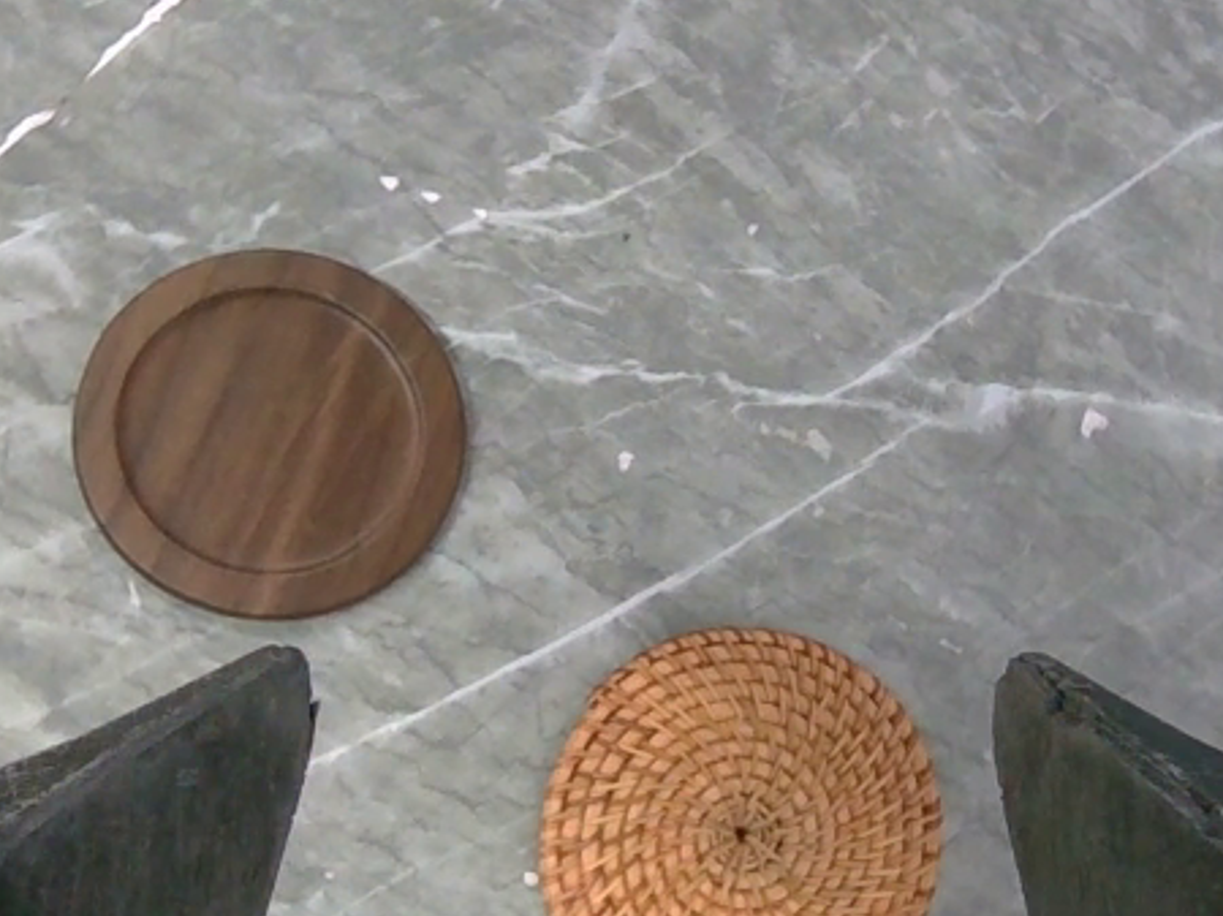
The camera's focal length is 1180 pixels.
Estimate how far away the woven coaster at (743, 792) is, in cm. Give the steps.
Physical size ≈ 10.5 cm
Edges: (542, 841), (938, 841)
Apparent size = 938 - 542 = 396 px
Distance from the camera = focal length * physical size / apparent size = 1180 * 10.5 / 396 = 31.3 cm
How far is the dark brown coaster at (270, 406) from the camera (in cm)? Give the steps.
Physical size ≈ 8.8 cm
Edges: (85, 372), (451, 494)
Apparent size = sqrt((451 - 85)^2 + (494 - 372)^2) = 386 px
Distance from the camera = focal length * physical size / apparent size = 1180 * 8.8 / 386 = 26.9 cm
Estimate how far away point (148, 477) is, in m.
0.274
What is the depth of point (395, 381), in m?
0.291
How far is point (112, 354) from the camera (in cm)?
27.4
